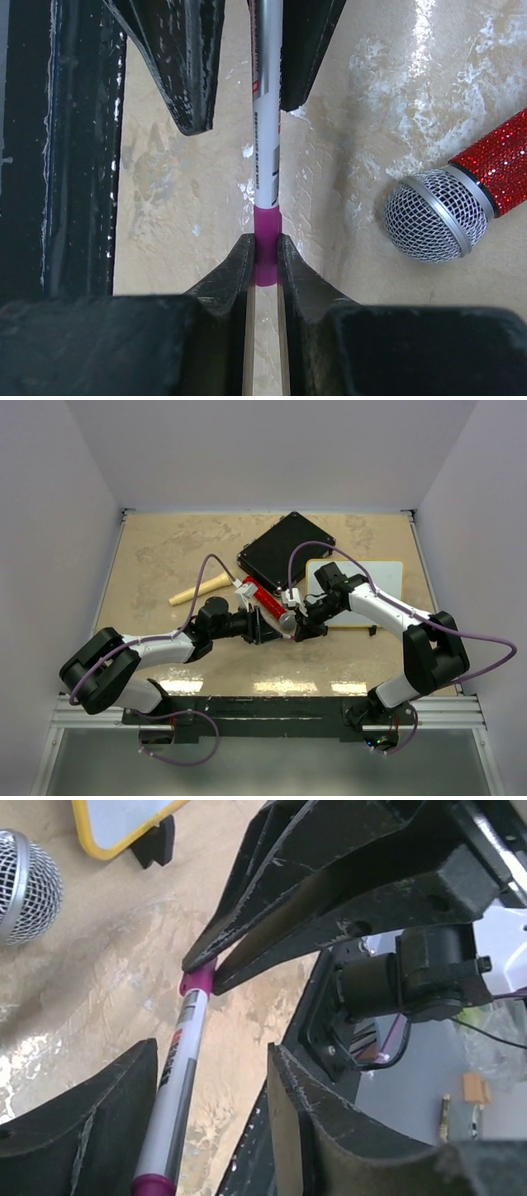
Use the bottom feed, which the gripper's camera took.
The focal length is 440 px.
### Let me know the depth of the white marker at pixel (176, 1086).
125 millimetres

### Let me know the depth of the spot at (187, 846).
328 millimetres

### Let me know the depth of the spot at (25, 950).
212 millimetres

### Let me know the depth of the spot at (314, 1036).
411 millimetres

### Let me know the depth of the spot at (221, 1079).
316 millimetres

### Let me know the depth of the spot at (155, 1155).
103 millimetres

